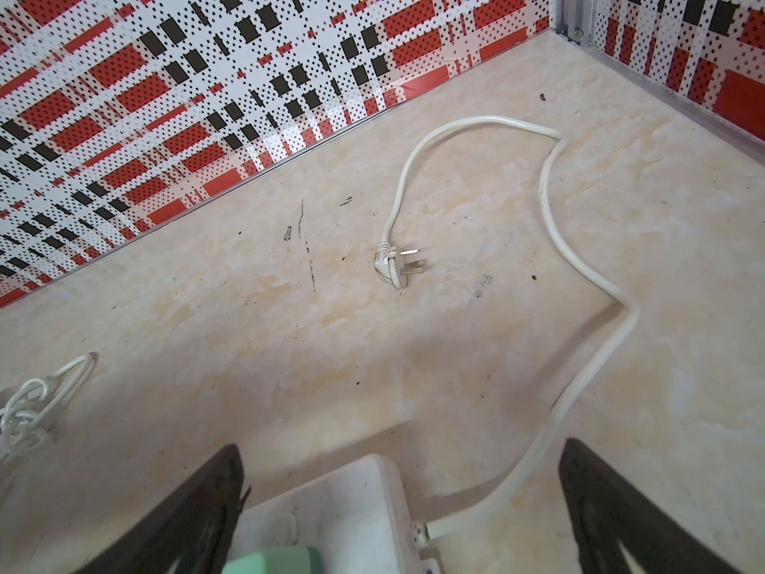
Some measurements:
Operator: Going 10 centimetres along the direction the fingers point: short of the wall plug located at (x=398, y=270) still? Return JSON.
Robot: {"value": true}
